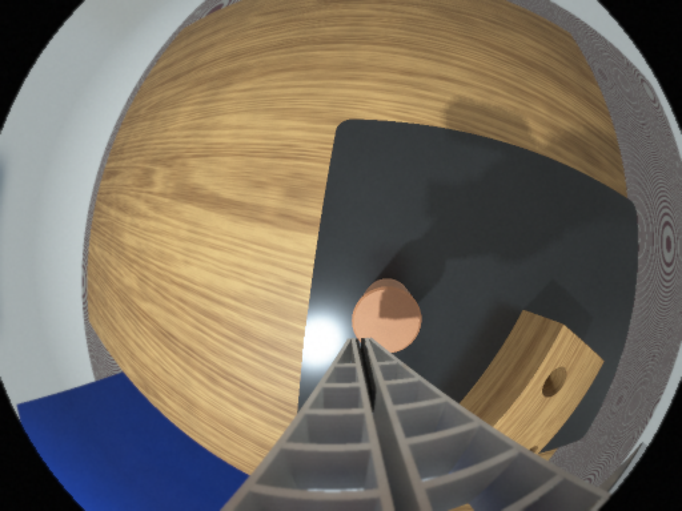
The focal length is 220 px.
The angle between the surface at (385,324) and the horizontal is 0 degrees.
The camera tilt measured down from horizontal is 78 degrees.
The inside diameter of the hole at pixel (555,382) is 2.6 centimeters.
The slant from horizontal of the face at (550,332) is 89 degrees.
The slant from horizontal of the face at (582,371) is 0 degrees.
